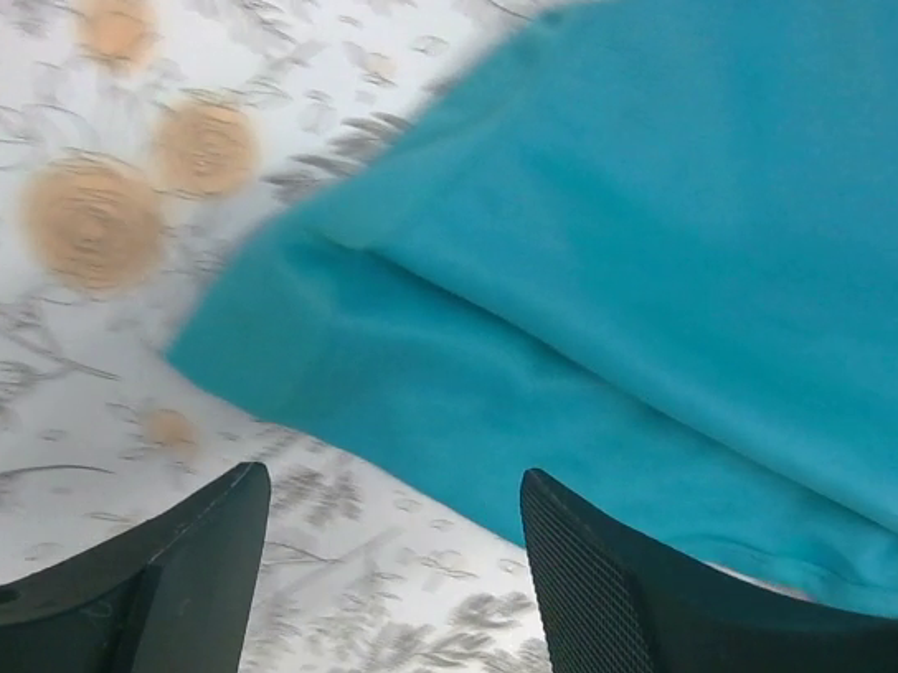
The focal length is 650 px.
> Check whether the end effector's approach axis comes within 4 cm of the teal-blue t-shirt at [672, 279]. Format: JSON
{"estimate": false}
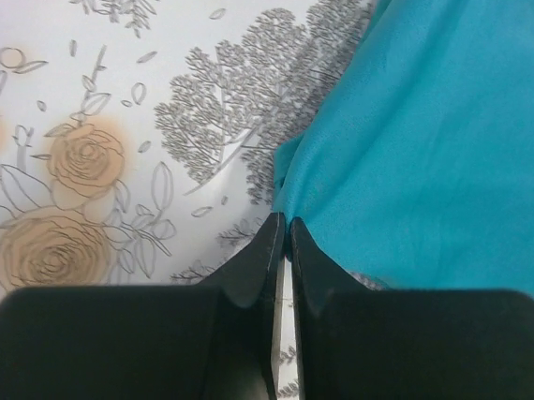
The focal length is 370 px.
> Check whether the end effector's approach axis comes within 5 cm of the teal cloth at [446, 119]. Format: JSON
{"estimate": false}
